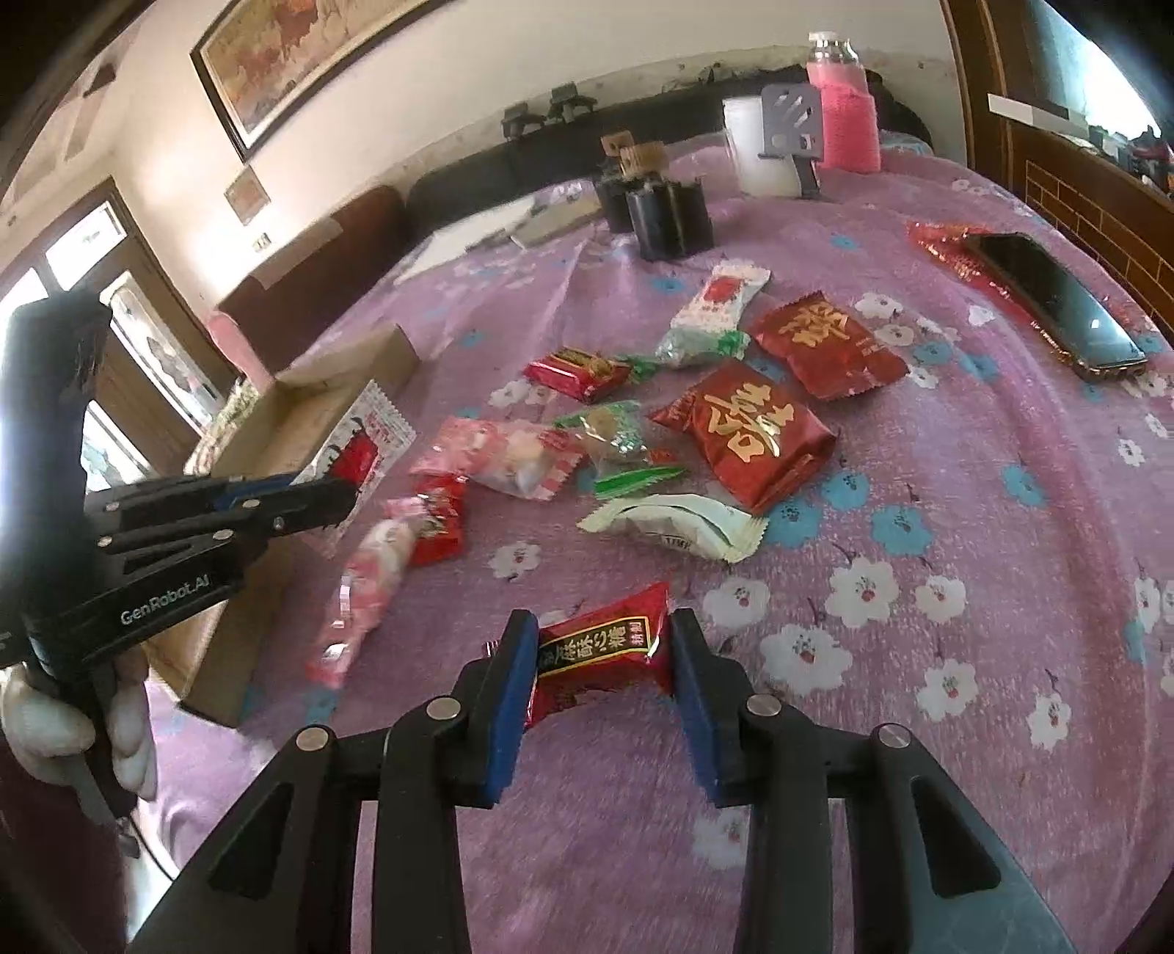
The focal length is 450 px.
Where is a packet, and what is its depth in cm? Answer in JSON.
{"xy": [695, 525], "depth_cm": 14.5}
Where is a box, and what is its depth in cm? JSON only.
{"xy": [299, 398], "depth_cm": 38.4}
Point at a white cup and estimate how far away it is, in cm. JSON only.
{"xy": [760, 177], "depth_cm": 32.2}
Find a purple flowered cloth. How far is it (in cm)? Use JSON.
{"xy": [972, 577], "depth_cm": 11.1}
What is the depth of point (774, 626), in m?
0.130
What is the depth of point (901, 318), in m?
0.188
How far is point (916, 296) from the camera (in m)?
0.193
